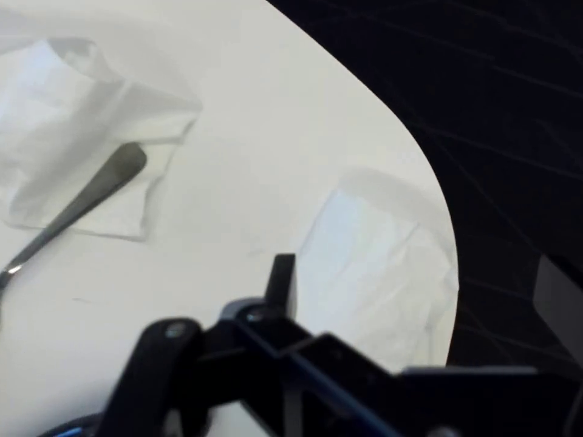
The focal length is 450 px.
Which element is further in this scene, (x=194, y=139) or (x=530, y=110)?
(x=530, y=110)

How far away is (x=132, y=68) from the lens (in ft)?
0.914

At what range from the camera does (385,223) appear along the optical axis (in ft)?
0.903

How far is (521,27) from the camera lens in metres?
1.053

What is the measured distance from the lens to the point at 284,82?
278 mm

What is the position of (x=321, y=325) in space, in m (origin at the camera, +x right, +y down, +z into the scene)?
(0.019, 0.066, 0.273)

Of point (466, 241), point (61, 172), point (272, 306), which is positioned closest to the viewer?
point (272, 306)

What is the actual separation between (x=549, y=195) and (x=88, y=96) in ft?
3.524

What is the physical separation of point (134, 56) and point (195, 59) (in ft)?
0.119

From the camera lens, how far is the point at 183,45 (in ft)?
0.915

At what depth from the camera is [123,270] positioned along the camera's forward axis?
275mm

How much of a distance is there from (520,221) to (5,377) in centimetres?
103.1

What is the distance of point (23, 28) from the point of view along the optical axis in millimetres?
280

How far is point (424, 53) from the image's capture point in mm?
1032

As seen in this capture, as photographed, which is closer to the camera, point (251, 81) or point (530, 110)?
point (251, 81)

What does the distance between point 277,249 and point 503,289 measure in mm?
898

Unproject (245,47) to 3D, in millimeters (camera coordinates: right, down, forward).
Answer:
(-28, -106, 279)

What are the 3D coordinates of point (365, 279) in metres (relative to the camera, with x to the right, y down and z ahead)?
(0.046, 0.038, 0.274)

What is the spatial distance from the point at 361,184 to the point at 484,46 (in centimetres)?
96.1

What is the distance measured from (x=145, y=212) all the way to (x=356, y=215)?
128 millimetres

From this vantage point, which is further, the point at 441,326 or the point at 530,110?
the point at 530,110

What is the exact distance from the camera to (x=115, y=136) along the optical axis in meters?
0.269

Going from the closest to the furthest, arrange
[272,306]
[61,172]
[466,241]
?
1. [272,306]
2. [61,172]
3. [466,241]
